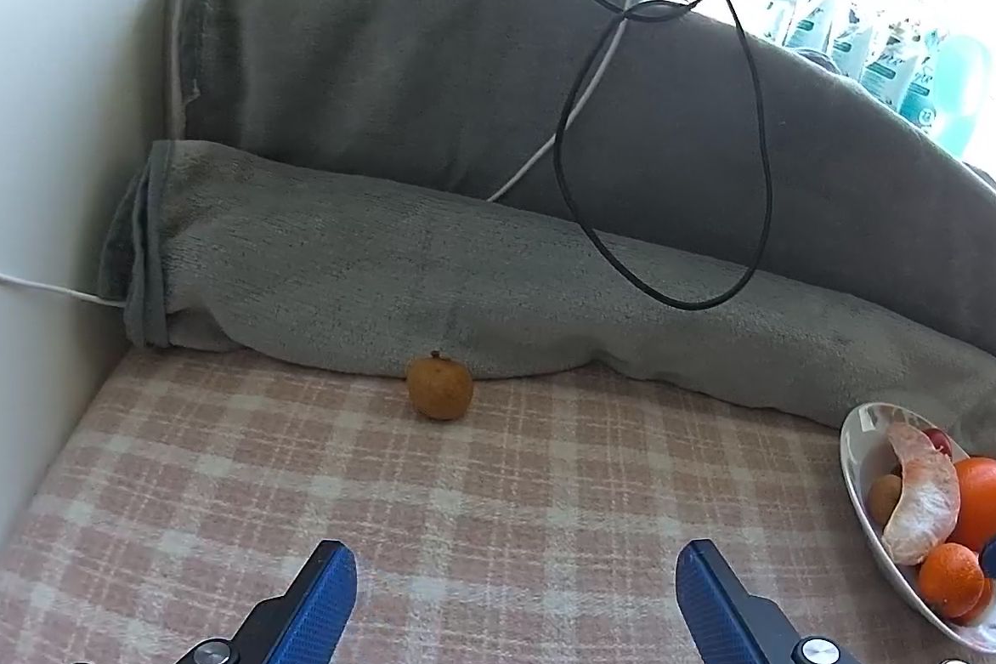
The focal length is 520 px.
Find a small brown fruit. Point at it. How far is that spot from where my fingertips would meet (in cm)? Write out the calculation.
Where the fingertips would meet: at (516, 544), depth: about 13.1 cm
Small brown fruit: at (439, 386), depth: about 22.3 cm
Forward = object depth - fingertip depth = 22.3 - 13.1 = 9.2 cm
Right of the fingertips: about -3.3 cm
Down from the fingertips: about -4.4 cm
Total distance = sqrt(forward^2 + right^2 + down^2) = sqrt(9.2^2 + (-3.3)^2 + (-4.4)^2) = 10.7 cm
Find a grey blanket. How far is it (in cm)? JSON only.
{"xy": [227, 248], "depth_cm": 20.1}
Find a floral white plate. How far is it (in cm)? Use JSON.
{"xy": [864, 451], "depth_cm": 25.8}
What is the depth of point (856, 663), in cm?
6.4
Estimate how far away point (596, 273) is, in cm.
24.3
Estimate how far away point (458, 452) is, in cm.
22.3
